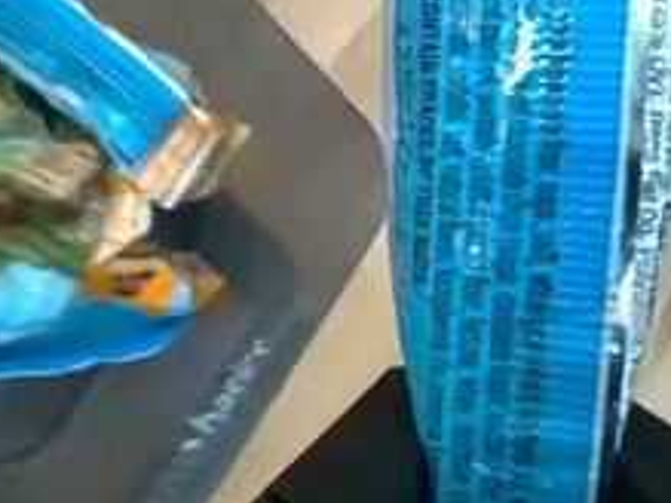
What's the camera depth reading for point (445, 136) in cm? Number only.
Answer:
7.9
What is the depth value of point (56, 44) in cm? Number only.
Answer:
24.8
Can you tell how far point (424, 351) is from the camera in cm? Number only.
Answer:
8.3
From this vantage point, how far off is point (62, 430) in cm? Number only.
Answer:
30.2
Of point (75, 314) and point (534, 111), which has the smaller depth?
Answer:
point (534, 111)
